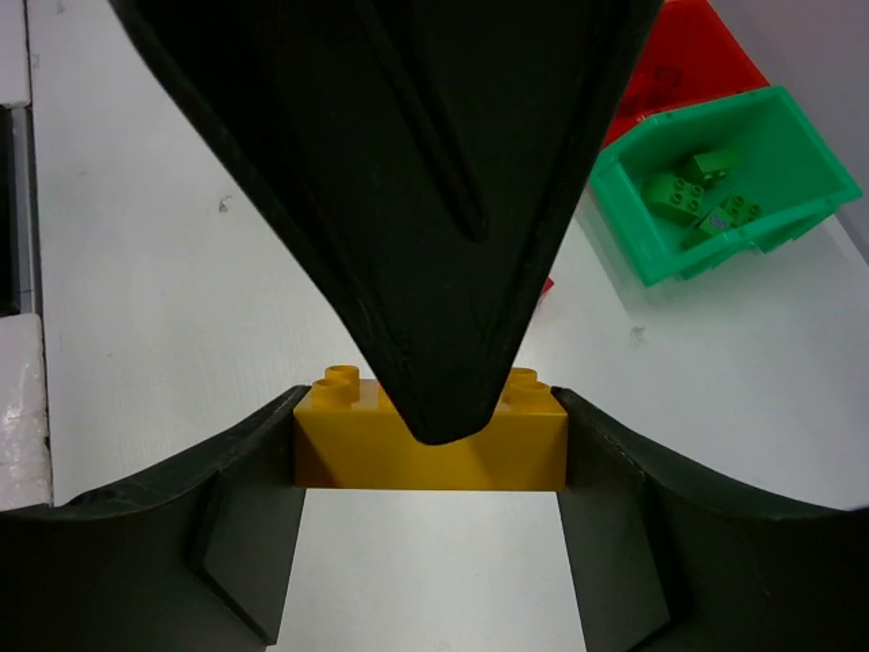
If the yellow brick at x=355, y=442 and the green brick at x=671, y=197 swapped places, on which side of the yellow brick at x=355, y=442 would the green brick at x=671, y=197 then be in the image, right or left?
=> left
Would a leftward swipe starting at the green brick at x=671, y=197, as seen by the camera, head toward the yellow brick at x=355, y=442?
=> yes
